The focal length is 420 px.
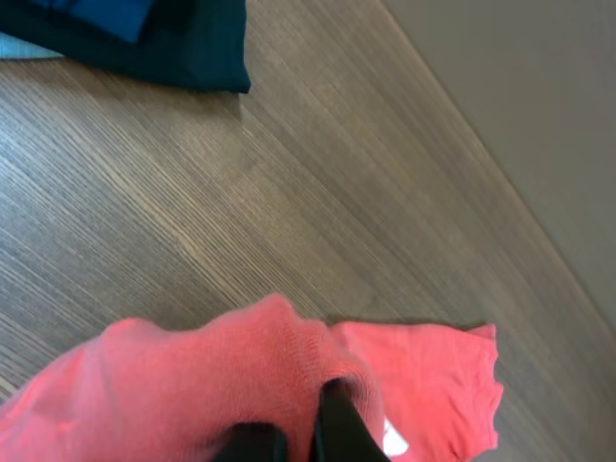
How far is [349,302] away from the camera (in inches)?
14.67

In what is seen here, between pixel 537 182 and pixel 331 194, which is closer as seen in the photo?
pixel 331 194

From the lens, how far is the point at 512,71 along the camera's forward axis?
0.46 meters

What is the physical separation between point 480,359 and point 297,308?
22.7 cm

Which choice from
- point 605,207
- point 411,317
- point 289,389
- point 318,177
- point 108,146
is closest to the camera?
point 289,389

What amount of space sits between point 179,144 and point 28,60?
106 millimetres

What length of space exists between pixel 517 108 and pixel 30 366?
1.728 ft

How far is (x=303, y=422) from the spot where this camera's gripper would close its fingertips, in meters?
0.02

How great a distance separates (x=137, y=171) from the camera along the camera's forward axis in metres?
0.29

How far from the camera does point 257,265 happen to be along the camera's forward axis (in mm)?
329

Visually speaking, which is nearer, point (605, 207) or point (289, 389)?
point (289, 389)

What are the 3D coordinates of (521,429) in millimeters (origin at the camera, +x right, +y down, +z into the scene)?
(245, 227, 474)

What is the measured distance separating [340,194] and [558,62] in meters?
0.27

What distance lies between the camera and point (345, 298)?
372 millimetres

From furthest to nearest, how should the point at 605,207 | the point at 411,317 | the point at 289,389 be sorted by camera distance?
the point at 605,207 → the point at 411,317 → the point at 289,389

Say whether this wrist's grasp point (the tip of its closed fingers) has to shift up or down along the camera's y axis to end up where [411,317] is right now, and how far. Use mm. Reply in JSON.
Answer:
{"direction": "down", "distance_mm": 52}

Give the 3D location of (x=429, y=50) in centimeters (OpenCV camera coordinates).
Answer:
(14.5, -21.6, 49.8)

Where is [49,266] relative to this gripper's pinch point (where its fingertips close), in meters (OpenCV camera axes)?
(-0.156, -0.013, 0.155)

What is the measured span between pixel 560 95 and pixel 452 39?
0.13 metres

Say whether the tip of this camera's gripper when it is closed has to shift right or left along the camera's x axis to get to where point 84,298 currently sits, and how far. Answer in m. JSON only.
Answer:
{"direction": "left", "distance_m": 0.138}

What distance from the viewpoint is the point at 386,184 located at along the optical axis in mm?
428

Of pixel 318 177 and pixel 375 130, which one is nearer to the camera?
pixel 318 177

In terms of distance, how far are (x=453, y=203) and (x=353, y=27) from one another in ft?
0.74

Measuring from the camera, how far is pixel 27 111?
26.0cm

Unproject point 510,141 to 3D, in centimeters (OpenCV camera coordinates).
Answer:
(25.3, -11.2, 52.2)

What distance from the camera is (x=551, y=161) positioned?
0.51 m

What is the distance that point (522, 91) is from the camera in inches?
18.49
